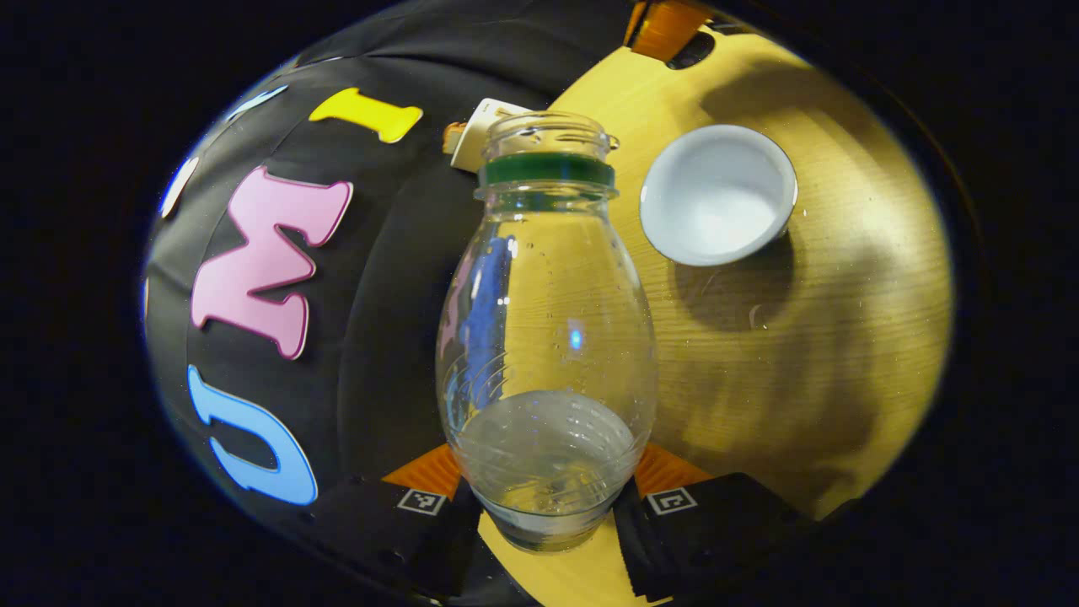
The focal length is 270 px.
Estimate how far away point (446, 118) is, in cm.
41.4
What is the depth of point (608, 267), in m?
0.070
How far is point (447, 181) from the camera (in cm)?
50.0
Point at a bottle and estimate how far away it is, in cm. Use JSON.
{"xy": [544, 352], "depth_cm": 6.7}
